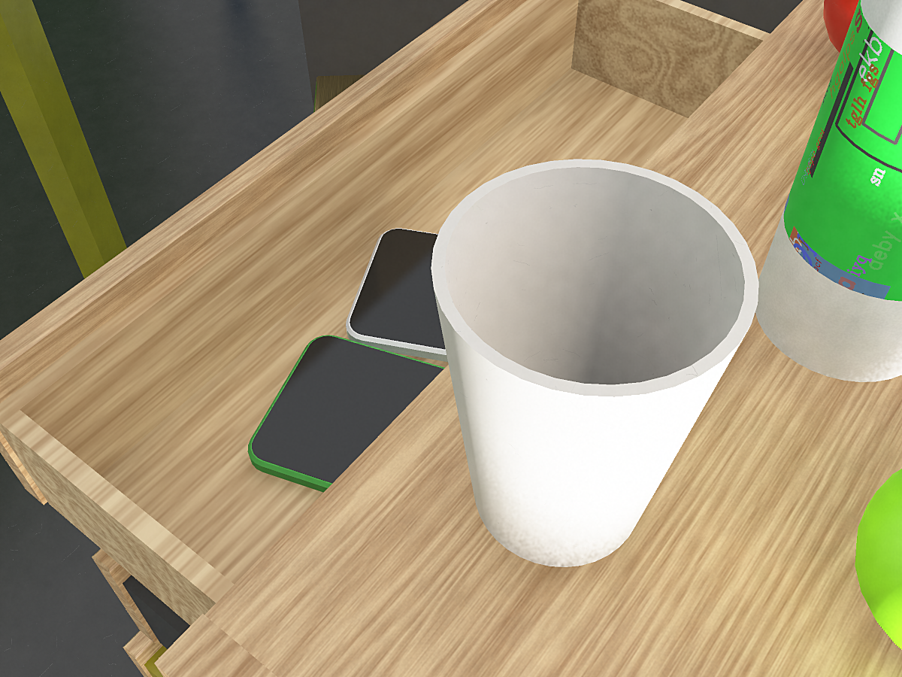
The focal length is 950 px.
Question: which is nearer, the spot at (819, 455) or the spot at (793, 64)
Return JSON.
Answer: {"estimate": "spot at (819, 455)"}

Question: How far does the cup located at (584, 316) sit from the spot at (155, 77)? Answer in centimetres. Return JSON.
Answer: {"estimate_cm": 275.5}

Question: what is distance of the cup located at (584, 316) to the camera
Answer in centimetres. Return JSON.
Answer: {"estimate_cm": 26.5}

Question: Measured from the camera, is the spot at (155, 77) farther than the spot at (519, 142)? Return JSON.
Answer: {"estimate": true}

